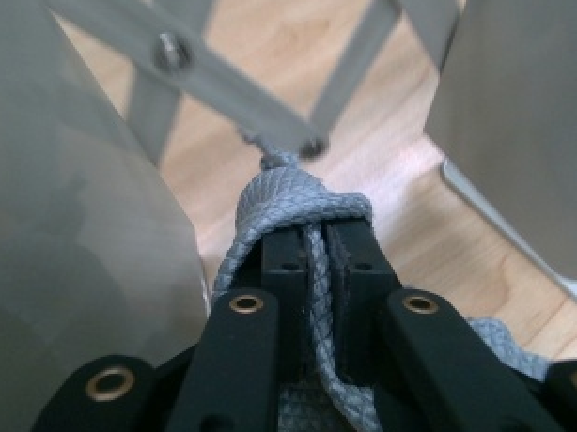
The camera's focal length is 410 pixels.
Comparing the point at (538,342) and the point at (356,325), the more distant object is the point at (538,342).
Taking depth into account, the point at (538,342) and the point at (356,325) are 164 millimetres apart.
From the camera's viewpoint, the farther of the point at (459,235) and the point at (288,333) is the point at (459,235).
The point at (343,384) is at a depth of 78 millimetres.
